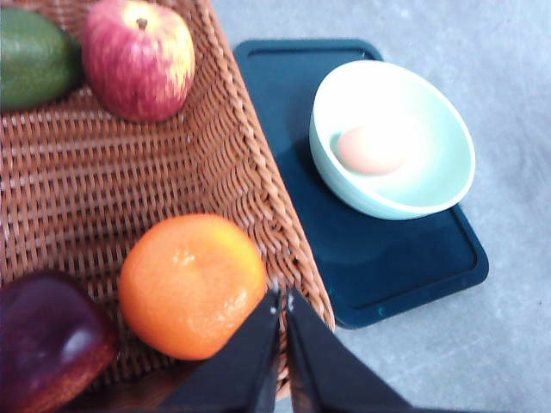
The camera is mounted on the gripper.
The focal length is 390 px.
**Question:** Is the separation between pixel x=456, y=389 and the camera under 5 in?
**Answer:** No

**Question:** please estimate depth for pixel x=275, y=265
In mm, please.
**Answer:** Approximately 234 mm

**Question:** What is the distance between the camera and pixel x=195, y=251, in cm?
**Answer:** Approximately 20.2 cm

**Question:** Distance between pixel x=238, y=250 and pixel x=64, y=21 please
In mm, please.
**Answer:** Approximately 218 mm

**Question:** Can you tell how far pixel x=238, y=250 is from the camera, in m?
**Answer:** Approximately 0.208 m

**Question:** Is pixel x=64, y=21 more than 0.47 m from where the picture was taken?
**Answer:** No

